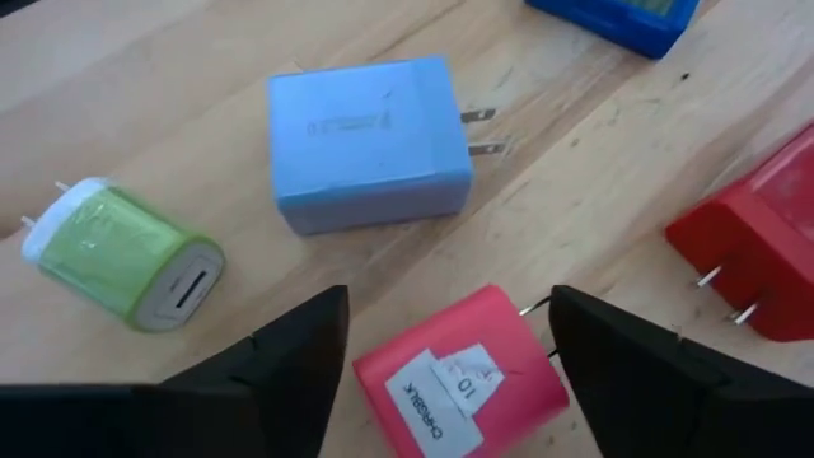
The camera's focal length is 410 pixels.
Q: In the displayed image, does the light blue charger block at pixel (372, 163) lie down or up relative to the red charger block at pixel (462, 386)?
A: up
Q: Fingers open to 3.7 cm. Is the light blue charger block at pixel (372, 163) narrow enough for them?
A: no
